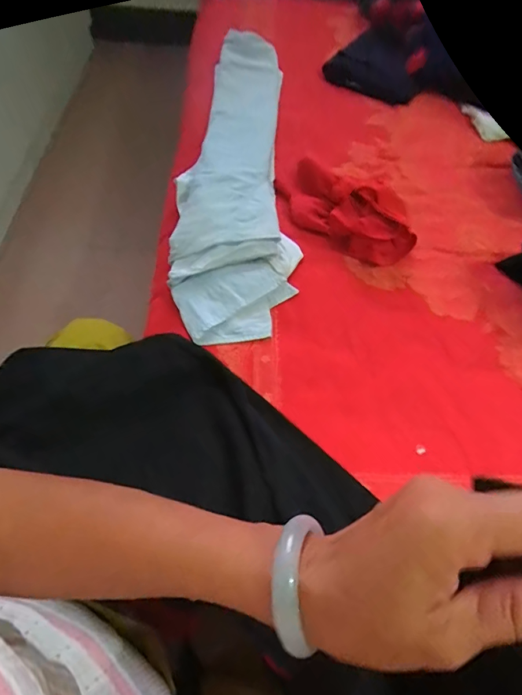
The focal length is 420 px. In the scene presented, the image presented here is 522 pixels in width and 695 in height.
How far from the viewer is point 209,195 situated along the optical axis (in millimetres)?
554

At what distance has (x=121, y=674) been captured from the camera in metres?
0.336

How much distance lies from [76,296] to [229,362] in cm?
93.6

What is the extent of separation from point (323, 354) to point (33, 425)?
32.8 cm

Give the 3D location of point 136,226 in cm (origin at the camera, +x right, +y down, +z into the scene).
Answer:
(-36.1, -35.1, 122.0)

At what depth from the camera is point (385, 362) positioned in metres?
0.521

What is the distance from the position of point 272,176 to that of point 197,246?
0.649 ft

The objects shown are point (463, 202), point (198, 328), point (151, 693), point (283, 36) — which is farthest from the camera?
point (283, 36)

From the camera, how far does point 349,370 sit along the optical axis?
50.9 centimetres

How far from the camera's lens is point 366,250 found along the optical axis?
0.584 meters

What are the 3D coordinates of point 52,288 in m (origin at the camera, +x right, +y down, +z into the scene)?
(-0.579, -0.163, 1.171)

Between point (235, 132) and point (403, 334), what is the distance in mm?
438

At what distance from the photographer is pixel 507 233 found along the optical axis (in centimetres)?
64.1

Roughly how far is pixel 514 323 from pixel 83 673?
1.953 feet

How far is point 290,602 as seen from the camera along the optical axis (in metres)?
0.188

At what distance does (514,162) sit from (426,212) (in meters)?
0.215

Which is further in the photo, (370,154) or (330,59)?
(330,59)

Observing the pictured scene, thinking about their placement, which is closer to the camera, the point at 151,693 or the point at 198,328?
the point at 151,693

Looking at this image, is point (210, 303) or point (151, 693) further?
point (210, 303)

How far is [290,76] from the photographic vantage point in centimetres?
79.8

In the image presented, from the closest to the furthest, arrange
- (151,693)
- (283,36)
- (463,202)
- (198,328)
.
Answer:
(151,693) → (198,328) → (463,202) → (283,36)

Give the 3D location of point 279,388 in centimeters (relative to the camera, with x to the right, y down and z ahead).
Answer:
(2.2, 4.7, 48.3)

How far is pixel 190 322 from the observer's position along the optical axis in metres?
0.503
